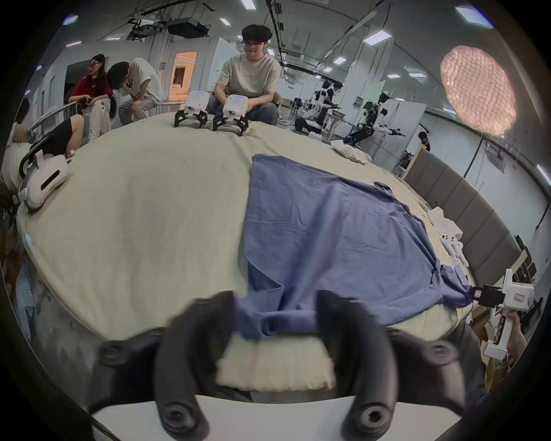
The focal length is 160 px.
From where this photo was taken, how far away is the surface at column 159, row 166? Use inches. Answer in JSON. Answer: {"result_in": 12.3}
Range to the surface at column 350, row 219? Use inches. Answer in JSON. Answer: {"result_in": 13.9}
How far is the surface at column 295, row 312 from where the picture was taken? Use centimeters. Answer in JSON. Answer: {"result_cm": 15.5}
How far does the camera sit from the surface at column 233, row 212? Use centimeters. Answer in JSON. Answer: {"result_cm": 26.7}
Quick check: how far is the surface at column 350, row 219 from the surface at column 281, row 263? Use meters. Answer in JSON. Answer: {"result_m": 0.225}
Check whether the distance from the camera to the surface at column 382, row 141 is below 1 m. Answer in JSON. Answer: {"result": false}
